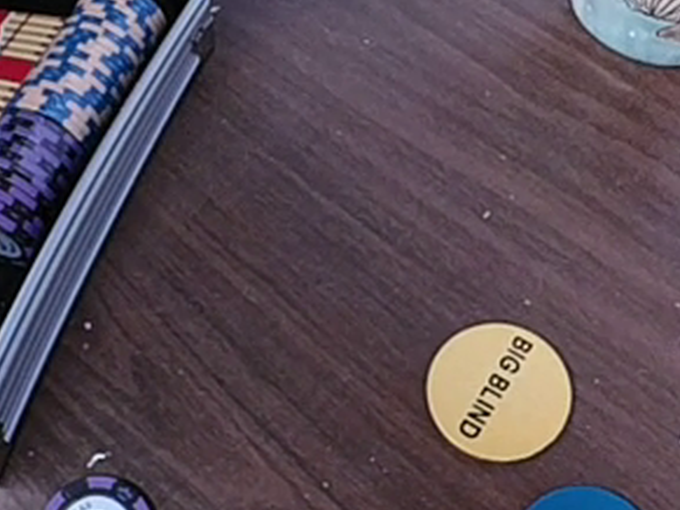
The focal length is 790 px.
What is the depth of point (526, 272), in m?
0.277
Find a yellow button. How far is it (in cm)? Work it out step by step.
Location: (498, 391)
Edges: (426, 393), (571, 393)
Size in the image = 571 - 426 = 145 px
Actual size: about 4.8 cm
Depth = focal length * actual size / size in the image = 790 * 4.8 / 145 = 26.2 cm
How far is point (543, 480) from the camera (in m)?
0.247
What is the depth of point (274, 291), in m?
0.272
